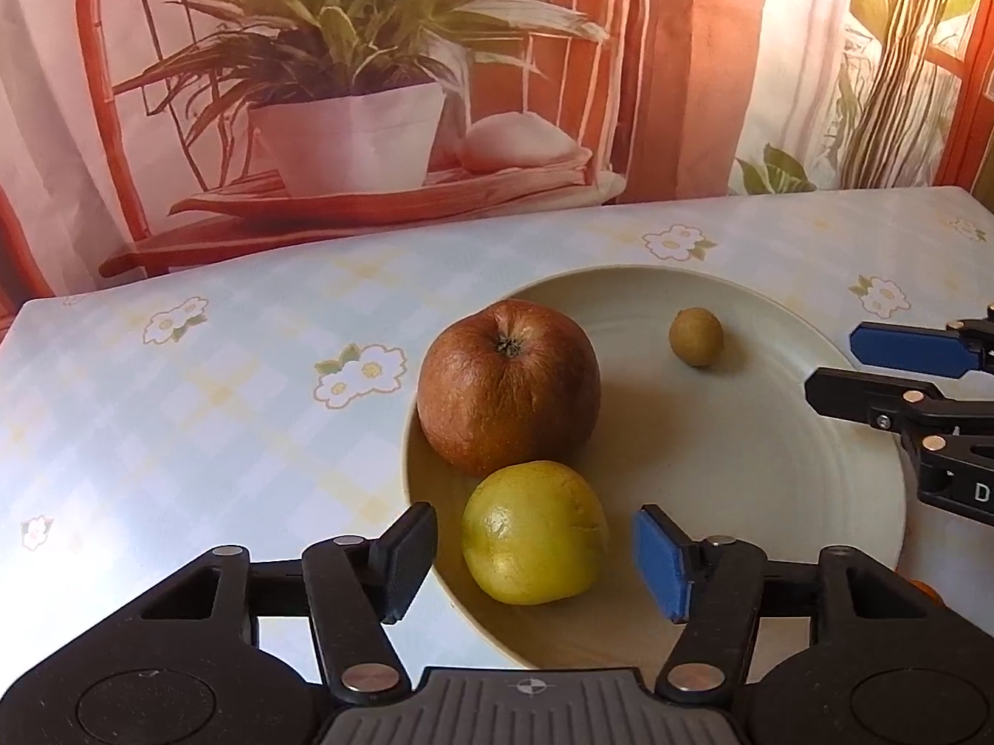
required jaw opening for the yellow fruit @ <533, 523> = 4.3 cm
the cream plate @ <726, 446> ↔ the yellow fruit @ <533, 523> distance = 10.5 cm
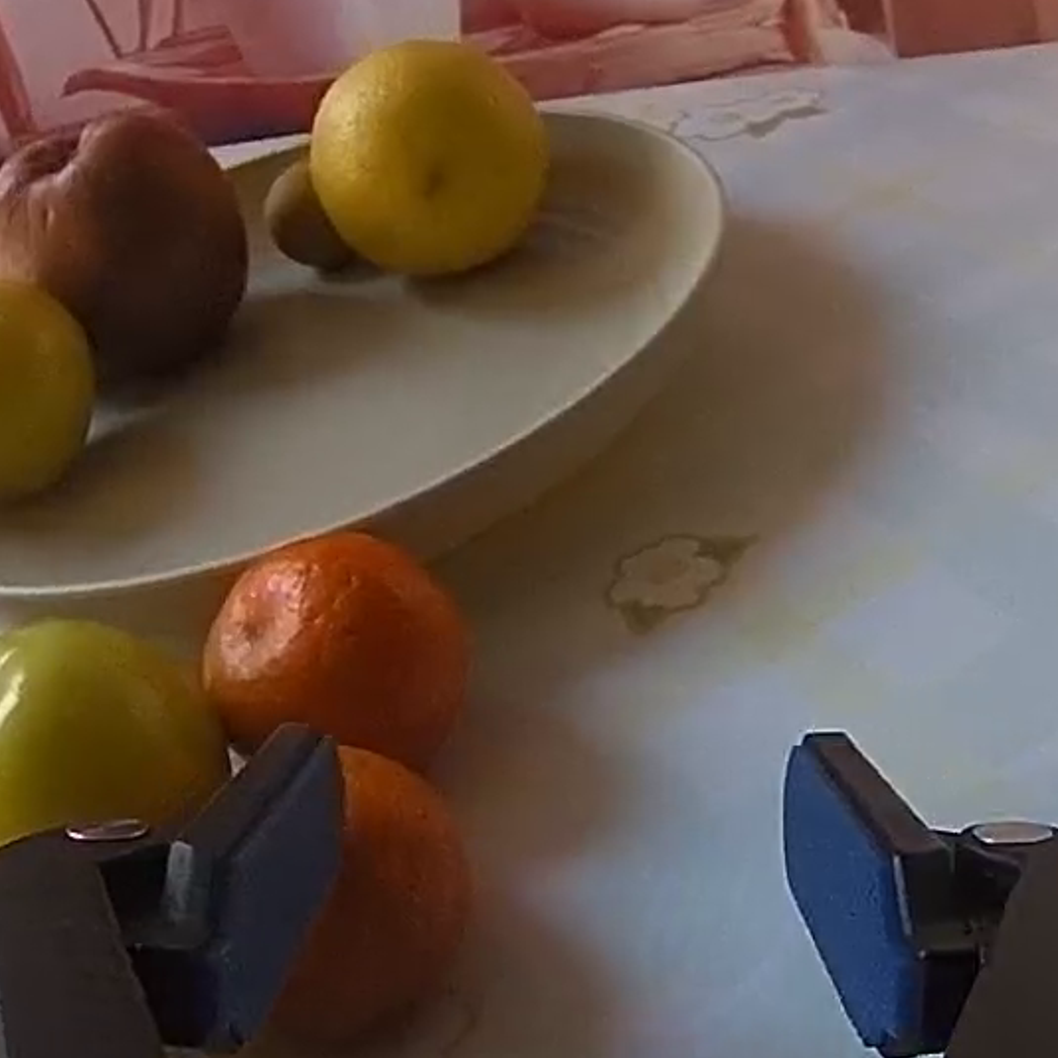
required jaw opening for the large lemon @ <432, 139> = 5.4 cm
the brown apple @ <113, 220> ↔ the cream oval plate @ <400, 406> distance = 8.0 cm
